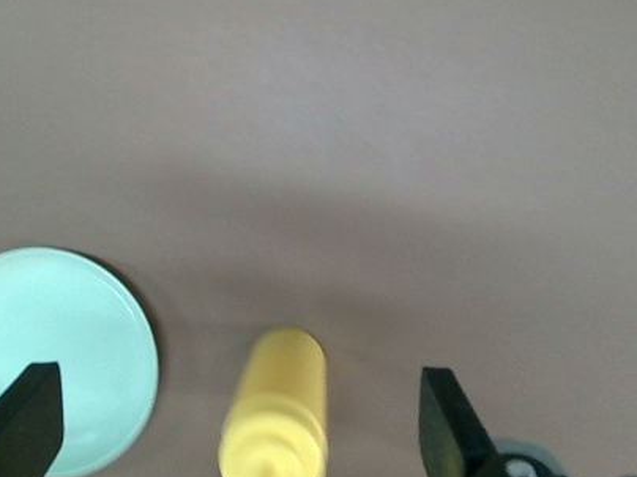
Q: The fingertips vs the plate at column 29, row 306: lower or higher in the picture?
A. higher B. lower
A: B.
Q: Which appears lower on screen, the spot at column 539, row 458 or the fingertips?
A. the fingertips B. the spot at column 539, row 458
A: B.
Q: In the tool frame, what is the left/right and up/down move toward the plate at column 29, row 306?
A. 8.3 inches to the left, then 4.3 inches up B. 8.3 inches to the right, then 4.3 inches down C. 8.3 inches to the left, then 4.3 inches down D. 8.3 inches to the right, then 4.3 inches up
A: C.
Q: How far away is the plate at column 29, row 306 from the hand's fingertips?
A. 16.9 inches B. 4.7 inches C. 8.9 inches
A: A.
